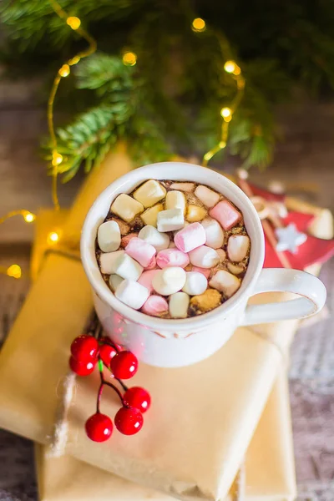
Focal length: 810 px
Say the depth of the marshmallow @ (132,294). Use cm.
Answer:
37.9
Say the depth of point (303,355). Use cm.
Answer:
56.5
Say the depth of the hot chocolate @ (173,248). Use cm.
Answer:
39.6
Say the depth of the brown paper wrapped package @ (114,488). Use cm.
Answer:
46.8
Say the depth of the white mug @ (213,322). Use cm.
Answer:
37.7
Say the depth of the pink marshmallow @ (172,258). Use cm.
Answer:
38.9
